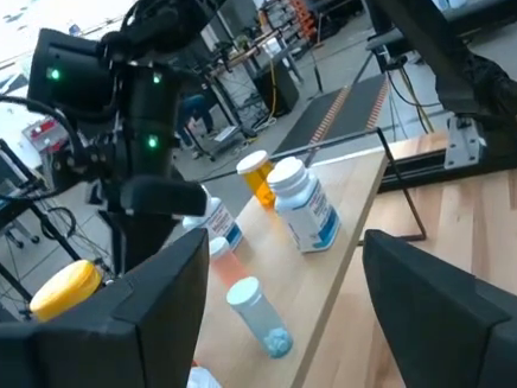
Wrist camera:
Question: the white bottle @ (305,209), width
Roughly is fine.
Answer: 5 cm

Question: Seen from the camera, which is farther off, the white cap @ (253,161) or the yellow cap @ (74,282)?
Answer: The white cap

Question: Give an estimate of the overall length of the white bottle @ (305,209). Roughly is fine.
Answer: 9 cm

